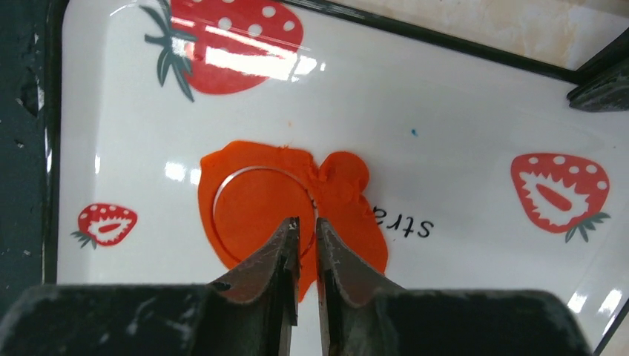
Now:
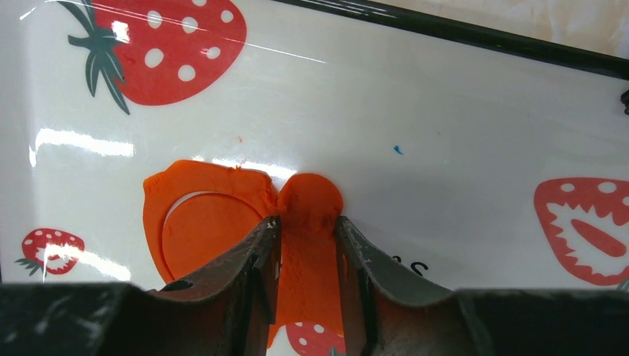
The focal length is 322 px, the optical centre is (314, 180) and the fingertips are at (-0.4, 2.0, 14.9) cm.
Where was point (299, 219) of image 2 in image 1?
[335, 188]
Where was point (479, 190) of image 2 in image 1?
[472, 163]
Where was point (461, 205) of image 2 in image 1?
[459, 175]
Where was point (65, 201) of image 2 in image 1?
[124, 178]
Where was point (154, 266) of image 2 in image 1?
[205, 235]
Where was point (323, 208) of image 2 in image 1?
[354, 180]
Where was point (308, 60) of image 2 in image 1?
[349, 62]
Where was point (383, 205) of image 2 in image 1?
[401, 176]
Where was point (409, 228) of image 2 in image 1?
[419, 194]
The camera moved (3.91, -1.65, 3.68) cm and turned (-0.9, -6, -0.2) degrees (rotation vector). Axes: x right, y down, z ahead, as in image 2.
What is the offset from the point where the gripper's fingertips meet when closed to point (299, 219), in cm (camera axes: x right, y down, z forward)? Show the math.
In image 1: (335, 188)
Lens distortion: small
Corrected for the turn = (335, 188) rotated by (0.9, 6, 0.2) degrees = (369, 183)
Shift in x = 369 − 299 = 70 px
Pixels from centre = 369 − 314 = 55 px
Depth = (focal length × move right − pixels from centre × move ahead) ÷ shift = (322 × 3.91 − 55 × 3.68) ÷ 70 = (1259.02 − 202.4) ÷ 70 = 1056.62 ÷ 70 = 15.1 cm
Right of the camera = (x − centre x) × depth ÷ focal length = (299 − 314) × 15.1 ÷ 322 = -0.7 cm
Down from the camera = (y − centre y) × depth ÷ focal length = (219 − 180) × 15.1 ÷ 322 = 1.8 cm
From the fingertips = (right, down, depth) − fingertips = (-0.7, 1.8, 15.1) − (-0.4, 2.0, 14.9) = (-0.3, -0.2, 0.2) cm
Between the fingers? yes
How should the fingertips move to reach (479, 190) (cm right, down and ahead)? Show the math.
In image 1: (472, 163)
Lens distortion: small
Corrected for the turn = (472, 163) rotated by (0.9, 6, 0.2) degrees = (517, 157)
Shift in x = 517 − 479 = 38 px
Pixels from centre = 517 − 314 = 203 px
Depth = (focal length × move right − pixels from centre × move ahead) ÷ shift = (322 × 3.91 − 203 × 3.68) ÷ 38 = (1259.02 − 747.04) ÷ 38 = 511.98 ÷ 38 = 13.5 cm
Right of the camera = (x − centre x) × depth ÷ focal length = (479 − 314) × 13.5 ÷ 322 = 6.9 cm
Down from the camera = (y − centre y) × depth ÷ focal length = (190 − 180) × 13.5 ÷ 322 = 0.4 cm
From the fingertips = (right, down, depth) − fingertips = (6.9, 0.4, 13.5) − (-0.4, 2.0, 14.9) = (7.3, -1.6, -1.4) cm
Between the fingers? no
